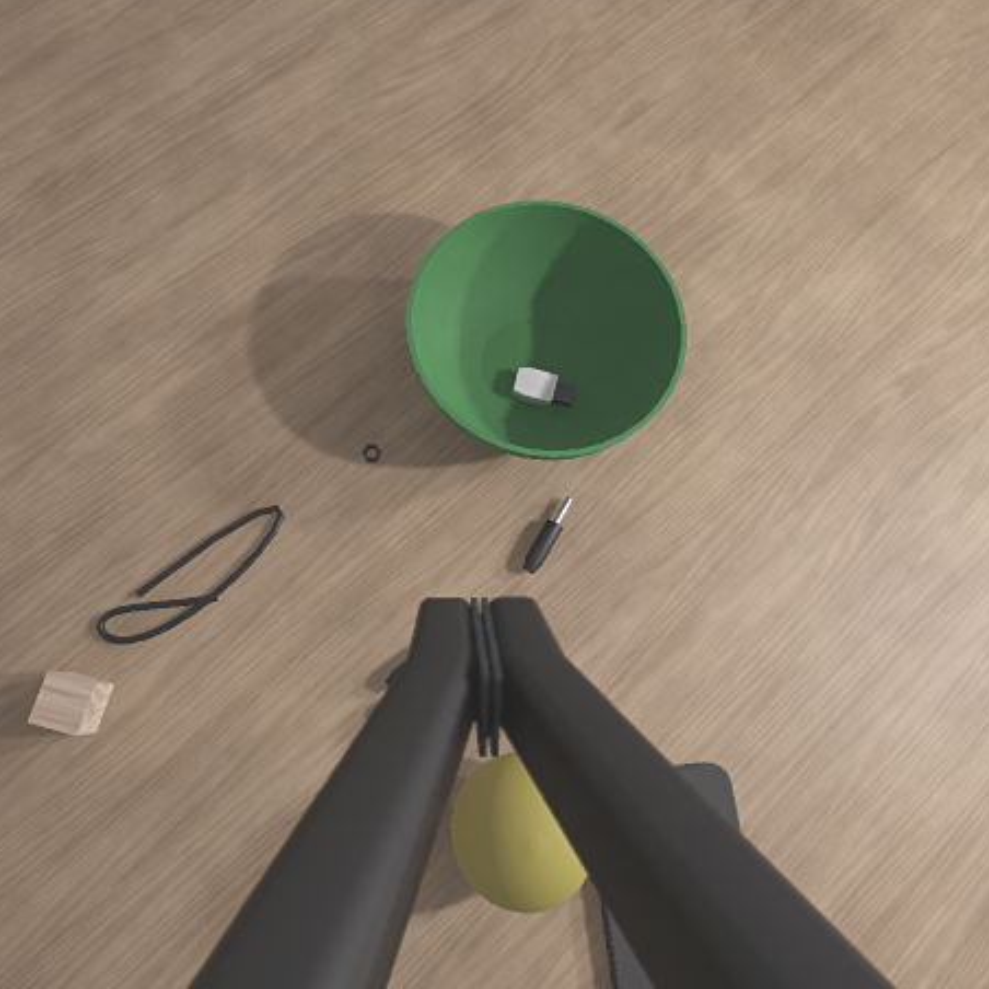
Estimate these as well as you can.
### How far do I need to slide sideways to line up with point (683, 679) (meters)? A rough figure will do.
right: 0.13

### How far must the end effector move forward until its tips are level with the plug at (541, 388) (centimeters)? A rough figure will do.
30

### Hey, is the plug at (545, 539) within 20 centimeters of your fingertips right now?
no

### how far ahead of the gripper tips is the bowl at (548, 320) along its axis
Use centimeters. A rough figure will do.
33

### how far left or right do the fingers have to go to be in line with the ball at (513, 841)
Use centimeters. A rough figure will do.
right: 3

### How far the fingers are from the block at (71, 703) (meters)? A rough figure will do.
0.30

